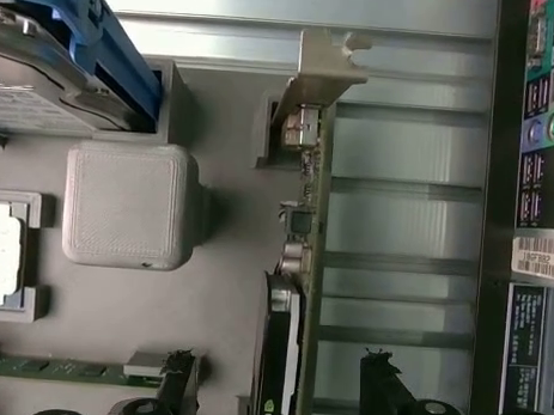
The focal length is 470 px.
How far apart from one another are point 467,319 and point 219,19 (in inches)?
8.08

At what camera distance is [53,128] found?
210mm

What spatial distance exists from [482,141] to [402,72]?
0.055 meters

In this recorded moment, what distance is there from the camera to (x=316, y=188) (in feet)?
0.552

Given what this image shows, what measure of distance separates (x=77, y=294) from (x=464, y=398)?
21.1 centimetres

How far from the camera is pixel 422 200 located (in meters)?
0.251

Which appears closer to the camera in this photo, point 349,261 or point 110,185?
point 110,185

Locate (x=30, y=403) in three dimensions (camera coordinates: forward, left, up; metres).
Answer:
(0.233, 0.128, -0.102)

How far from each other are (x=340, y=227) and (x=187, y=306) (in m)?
0.090

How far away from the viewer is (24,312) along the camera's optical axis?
0.223 meters

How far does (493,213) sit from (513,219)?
1.0 centimetres

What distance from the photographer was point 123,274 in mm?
239

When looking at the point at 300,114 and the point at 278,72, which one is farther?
the point at 278,72

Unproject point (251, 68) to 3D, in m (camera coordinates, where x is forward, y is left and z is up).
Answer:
(0.251, 0.014, 0.073)

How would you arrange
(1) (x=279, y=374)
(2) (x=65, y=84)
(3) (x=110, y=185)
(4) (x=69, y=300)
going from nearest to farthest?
(3) (x=110, y=185)
(2) (x=65, y=84)
(1) (x=279, y=374)
(4) (x=69, y=300)

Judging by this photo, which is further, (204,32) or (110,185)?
(204,32)

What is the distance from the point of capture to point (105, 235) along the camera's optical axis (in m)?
0.102

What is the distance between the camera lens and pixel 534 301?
23.6cm

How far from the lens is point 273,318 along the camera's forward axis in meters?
0.168

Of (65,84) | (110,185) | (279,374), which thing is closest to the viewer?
(110,185)

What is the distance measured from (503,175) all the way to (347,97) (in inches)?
3.41

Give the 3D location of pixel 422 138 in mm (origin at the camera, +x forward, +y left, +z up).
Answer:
(252, -76, 36)

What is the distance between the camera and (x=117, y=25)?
140 mm
